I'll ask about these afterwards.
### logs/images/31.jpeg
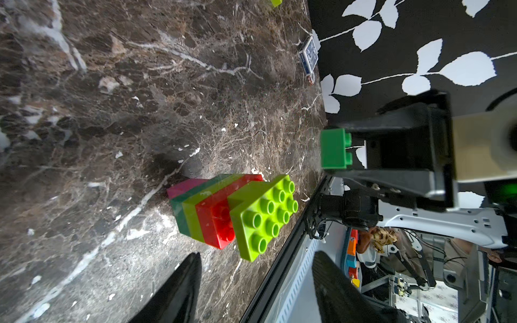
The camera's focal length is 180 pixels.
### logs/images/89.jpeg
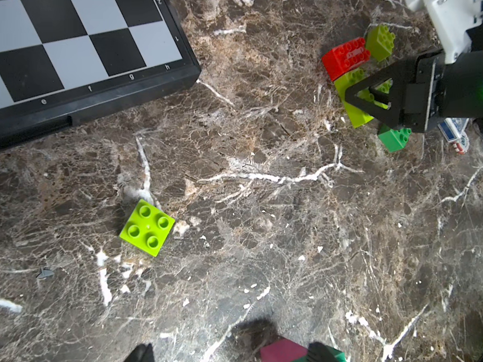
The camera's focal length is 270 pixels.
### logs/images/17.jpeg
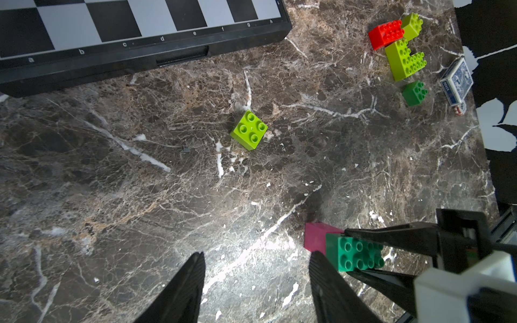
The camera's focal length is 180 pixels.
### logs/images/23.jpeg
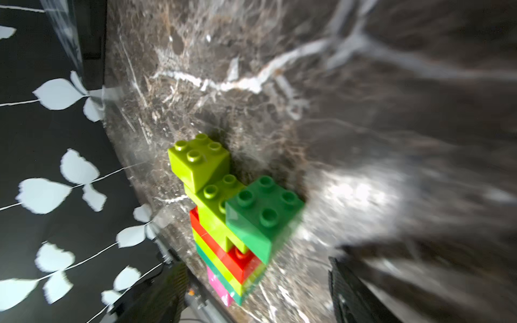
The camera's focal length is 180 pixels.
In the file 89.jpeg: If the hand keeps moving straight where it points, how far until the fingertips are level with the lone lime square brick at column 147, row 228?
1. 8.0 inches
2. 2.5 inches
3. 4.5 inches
3
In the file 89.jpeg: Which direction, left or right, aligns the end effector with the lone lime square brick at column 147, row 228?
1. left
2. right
1
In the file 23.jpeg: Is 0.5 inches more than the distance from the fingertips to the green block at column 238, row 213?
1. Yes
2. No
2
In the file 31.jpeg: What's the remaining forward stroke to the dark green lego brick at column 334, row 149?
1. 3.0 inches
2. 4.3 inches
1
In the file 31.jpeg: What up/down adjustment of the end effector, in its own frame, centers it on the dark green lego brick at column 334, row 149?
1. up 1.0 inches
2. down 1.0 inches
1
